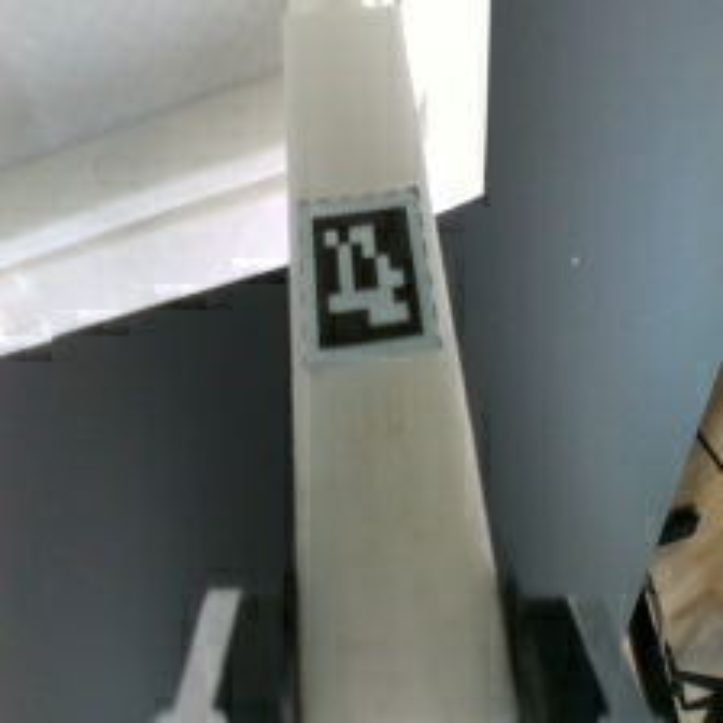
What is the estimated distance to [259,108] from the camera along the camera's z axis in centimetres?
18.8

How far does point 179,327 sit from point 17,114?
0.269ft

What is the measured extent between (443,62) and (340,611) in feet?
0.405

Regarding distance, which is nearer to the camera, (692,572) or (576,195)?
(576,195)

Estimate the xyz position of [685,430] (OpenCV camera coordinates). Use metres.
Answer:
(0.207, 0.027, 0.333)

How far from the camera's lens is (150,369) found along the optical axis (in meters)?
0.258

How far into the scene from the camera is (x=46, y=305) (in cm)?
19.5

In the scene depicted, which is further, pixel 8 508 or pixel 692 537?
pixel 692 537

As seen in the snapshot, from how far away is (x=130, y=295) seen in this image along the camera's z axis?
0.648ft

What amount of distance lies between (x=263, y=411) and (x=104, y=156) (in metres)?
0.115

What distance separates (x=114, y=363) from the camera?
0.835 ft

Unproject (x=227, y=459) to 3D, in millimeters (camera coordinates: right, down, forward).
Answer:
(-81, 34, 297)

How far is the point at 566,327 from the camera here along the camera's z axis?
10.86 inches

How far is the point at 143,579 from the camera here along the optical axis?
34.6 cm

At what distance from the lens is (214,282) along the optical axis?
19.8 centimetres

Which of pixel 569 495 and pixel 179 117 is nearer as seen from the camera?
pixel 179 117

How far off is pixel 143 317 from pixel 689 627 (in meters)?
2.951

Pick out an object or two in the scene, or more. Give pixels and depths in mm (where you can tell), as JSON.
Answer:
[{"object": "leg", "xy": [372, 421]}, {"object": "dark tabletop", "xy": [582, 292], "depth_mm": 265}]
